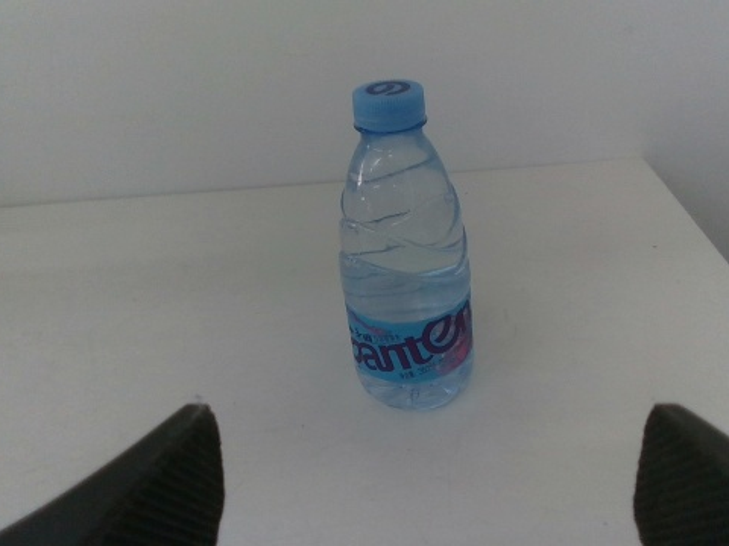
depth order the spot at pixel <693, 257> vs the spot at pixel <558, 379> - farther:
the spot at pixel <693, 257>
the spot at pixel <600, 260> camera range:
48 cm
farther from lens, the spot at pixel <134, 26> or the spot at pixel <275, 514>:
the spot at pixel <134, 26>
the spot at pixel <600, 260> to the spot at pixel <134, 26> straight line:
42 cm
